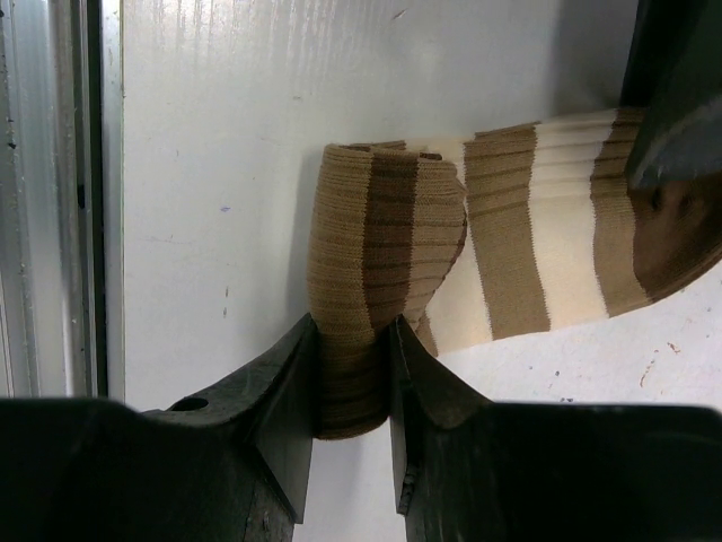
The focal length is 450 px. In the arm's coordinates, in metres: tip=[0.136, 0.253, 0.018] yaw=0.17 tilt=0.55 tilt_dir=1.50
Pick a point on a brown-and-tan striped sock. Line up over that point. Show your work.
Brown-and-tan striped sock: at (560, 248)
Going straight down, the gripper lands at: (354, 323)
Offset right in the image ≈ 0.076 m
Offset up in the image ≈ 0.021 m
Image right, in the arm's axes = (cos(yaw), sin(yaw)) = (cos(0.17), sin(0.17)) = (0.986, 0.169)
Image up, in the arm's axes = (-sin(yaw), cos(yaw)) = (-0.169, 0.986)
Move = offset right × image right + offset up × image up = 0.076 × (0.986, 0.169) + 0.021 × (-0.169, 0.986) = (0.071, 0.034) m
Target = tip + move = (0.136, 0.253) + (0.071, 0.034) = (0.207, 0.287) m
Distance to move = √(0.071² + 0.034²) = 0.079 m
Already lined up (within 0.02 m)? 0.079 ≥ 0.02, so no
